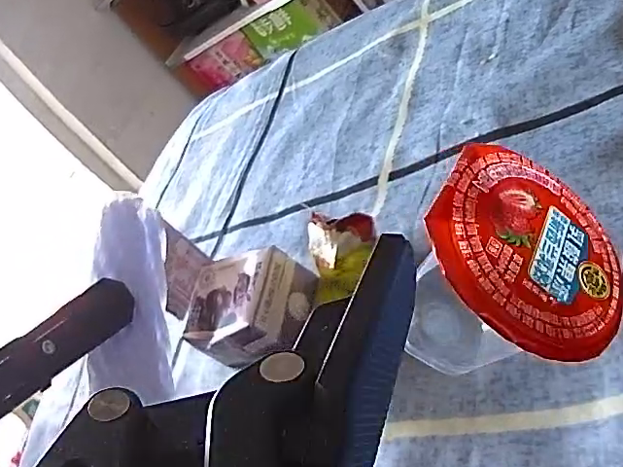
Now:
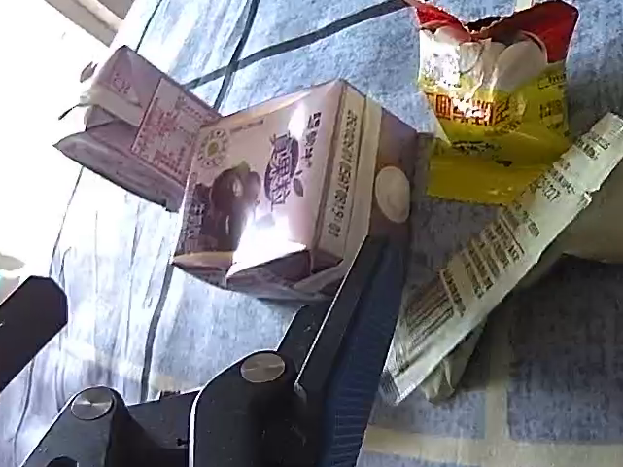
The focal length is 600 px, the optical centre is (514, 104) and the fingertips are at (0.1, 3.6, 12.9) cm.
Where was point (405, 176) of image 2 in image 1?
[306, 297]
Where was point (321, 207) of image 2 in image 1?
[256, 310]
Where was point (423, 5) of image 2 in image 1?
[312, 211]
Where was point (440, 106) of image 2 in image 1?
[318, 262]
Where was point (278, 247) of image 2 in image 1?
[237, 326]
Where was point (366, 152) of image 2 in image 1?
[284, 284]
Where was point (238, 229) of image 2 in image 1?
[218, 320]
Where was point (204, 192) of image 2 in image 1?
[201, 300]
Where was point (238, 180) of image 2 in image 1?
[220, 295]
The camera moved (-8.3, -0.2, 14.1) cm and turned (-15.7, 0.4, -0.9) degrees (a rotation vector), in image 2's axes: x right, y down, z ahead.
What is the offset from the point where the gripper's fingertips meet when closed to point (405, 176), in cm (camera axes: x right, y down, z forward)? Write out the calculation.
Same point in image 1: (306, 297)
Lens distortion: too large to triangulate
Depth by eye ~ 16.9 cm
Right of the camera = (x - centre x) * depth / focal length = (405 - 514) * 16.9 / 600 = -3.1 cm
Down from the camera = (y - centre y) * depth / focal length = (176 - 104) * 16.9 / 600 = 2.0 cm
From the fingertips = (right, down, depth) - fingertips = (-3.1, 2.0, 16.9) - (0.1, 3.6, 12.9) = (-3.2, -1.6, 4.0) cm
Between the fingers? no
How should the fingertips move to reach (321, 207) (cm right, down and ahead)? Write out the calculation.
Same point in image 1: (256, 310)
Lens distortion: too large to triangulate
Depth by eye ~ 14.0 cm
Right of the camera ~ -4.7 cm
Down from the camera ~ 2.5 cm
From the fingertips = (right, down, depth) - fingertips = (-4.7, 2.5, 14.0) - (0.1, 3.6, 12.9) = (-4.8, -1.1, 1.1) cm
Between the fingers? maybe
